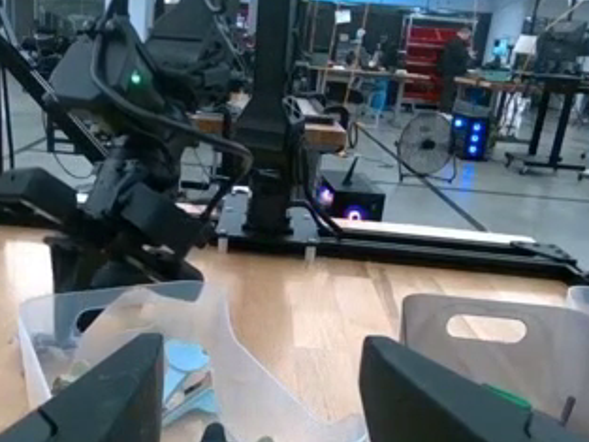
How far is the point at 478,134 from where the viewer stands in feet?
16.06

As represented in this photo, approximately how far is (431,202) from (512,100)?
6.068 feet

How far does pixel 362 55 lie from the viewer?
15.774 feet

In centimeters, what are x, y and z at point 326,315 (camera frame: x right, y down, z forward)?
(2.9, 9.2, 59.9)

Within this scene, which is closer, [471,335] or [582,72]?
[471,335]

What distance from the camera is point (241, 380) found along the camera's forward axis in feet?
1.32

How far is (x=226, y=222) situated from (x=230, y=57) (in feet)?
1.04

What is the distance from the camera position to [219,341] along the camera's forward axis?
1.411ft

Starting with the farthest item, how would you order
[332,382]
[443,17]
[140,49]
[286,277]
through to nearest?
[443,17] > [286,277] > [332,382] > [140,49]

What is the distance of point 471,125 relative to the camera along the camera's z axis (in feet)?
16.00

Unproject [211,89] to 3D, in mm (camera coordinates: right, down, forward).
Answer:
(-68, -105, 494)

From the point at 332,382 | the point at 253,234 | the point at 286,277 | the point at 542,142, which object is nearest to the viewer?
the point at 332,382

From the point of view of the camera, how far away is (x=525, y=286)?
2.457 feet

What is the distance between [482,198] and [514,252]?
11.300ft

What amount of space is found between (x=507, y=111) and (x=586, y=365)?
5.09 meters

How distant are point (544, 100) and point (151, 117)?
4.98 m

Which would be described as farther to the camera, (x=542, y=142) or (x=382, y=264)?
(x=542, y=142)

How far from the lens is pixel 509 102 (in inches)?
205.57

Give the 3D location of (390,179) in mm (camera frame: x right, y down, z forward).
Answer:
(618, -269, 4216)

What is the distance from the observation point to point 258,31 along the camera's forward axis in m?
0.68

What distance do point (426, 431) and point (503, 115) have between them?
215.15 inches

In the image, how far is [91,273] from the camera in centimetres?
45.0

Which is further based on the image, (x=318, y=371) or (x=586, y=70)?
(x=586, y=70)
